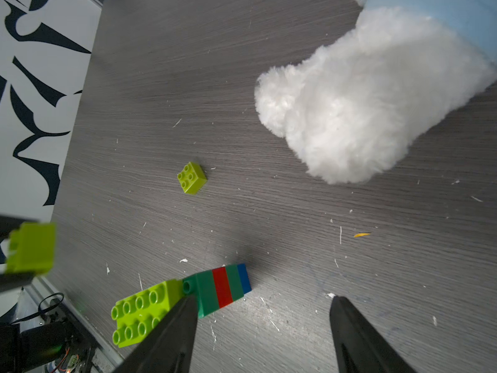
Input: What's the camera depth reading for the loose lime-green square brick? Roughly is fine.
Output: 312 mm
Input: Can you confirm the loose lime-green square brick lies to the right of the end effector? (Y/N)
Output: N
